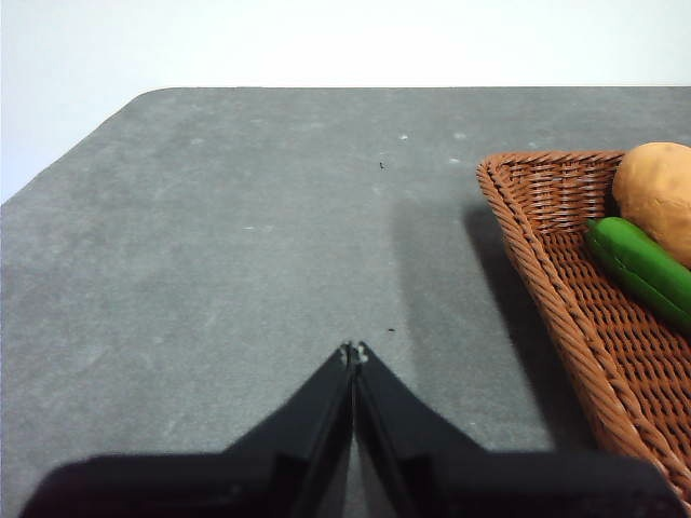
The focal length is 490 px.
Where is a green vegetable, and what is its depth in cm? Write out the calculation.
Position in the image: (632, 258)
Opposite edges: (628, 290), (663, 249)
Apparent span = √((663 − 628)² + (290 − 249)²) = 54 px
Real span ≈ 3.2 cm
Depth = focal length × real span ÷ apparent span = 490 × 3.2 ÷ 54 = 29.0 cm
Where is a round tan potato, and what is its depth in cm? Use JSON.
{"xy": [653, 173], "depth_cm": 32.1}
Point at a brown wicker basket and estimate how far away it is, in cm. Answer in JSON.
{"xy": [627, 362], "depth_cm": 26.6}
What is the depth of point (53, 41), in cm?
67.9
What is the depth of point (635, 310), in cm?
30.0
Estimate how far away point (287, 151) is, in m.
0.53
